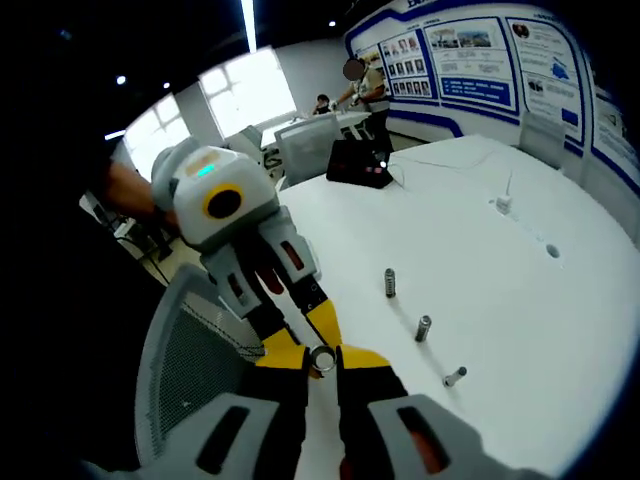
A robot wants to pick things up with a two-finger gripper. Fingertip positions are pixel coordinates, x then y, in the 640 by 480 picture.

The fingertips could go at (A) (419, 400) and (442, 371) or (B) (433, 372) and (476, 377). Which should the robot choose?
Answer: B

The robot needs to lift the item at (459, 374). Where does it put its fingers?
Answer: [[448, 389], [461, 365]]

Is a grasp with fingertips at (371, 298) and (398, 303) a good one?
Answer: No

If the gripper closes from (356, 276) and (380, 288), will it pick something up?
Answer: No

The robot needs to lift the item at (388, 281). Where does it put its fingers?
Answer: [[377, 282], [403, 287]]

